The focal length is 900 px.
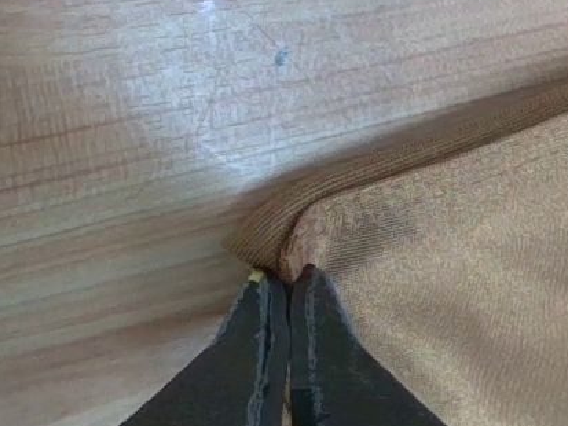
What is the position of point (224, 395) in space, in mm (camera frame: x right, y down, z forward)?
(-6, 19, 93)

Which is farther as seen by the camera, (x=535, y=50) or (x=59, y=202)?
(x=535, y=50)

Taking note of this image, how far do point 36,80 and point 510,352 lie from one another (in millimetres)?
110

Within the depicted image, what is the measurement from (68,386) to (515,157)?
0.088 metres

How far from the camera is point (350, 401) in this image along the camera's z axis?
0.091m

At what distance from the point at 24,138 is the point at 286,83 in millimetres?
41

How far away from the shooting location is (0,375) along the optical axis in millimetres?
142

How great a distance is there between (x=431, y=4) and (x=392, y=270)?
0.158ft

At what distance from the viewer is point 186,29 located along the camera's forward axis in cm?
13.2

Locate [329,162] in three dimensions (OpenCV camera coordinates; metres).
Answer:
(0.008, -0.009, 0.150)

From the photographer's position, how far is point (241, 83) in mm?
139

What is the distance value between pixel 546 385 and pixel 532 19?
0.081m

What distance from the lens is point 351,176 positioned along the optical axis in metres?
0.152

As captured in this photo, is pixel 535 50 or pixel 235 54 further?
pixel 535 50

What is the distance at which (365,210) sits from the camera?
156mm

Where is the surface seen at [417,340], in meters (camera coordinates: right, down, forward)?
(0.026, 0.024, 0.173)

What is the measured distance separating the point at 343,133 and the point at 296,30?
0.020m

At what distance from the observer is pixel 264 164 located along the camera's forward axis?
0.146 metres

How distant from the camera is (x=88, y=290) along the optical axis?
0.467 feet

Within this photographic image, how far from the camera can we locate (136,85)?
13.3cm
